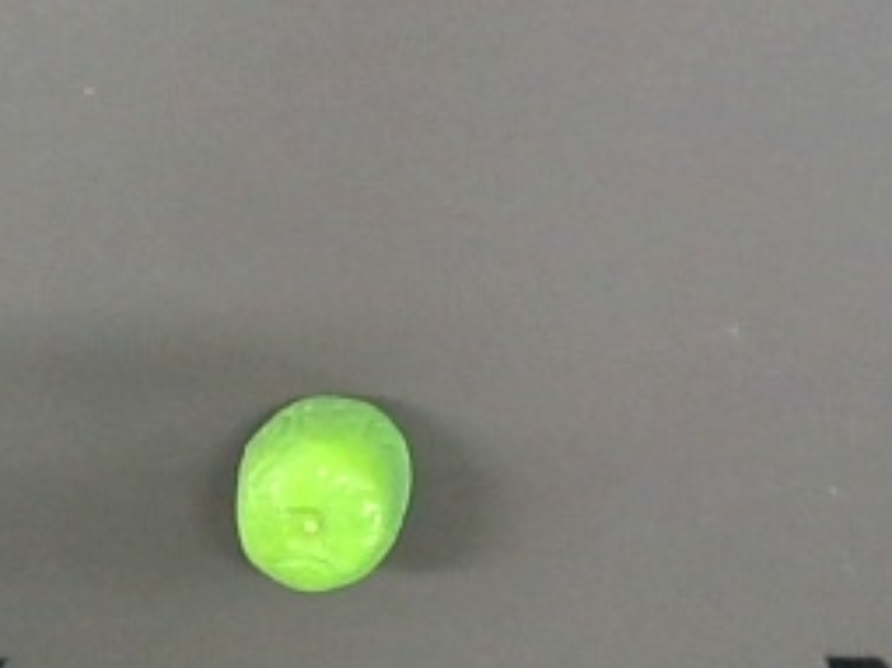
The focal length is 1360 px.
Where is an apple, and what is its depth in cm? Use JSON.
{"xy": [323, 491], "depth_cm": 53.8}
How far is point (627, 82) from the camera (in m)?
0.567
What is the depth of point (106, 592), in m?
0.617
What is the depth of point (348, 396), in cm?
59.6
